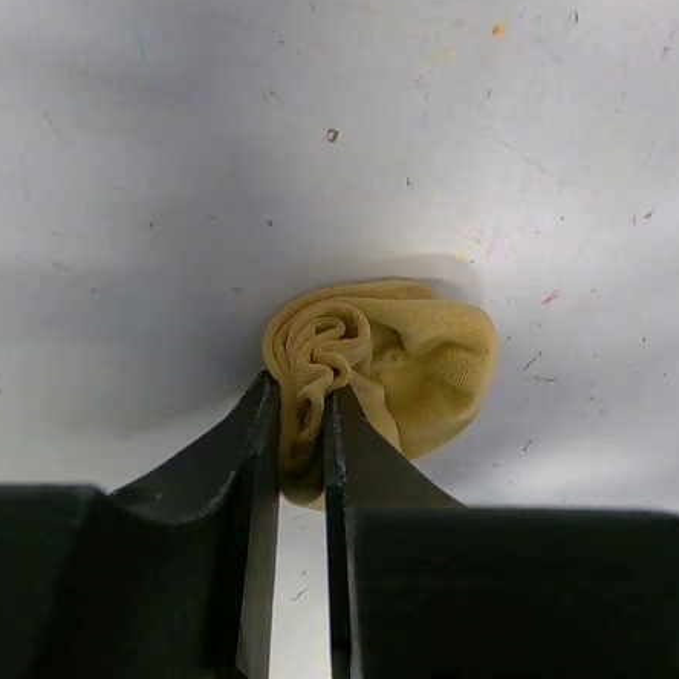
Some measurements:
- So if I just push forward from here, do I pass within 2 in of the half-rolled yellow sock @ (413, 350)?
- Yep.
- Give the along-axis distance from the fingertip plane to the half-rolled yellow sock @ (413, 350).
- 1.0 cm.
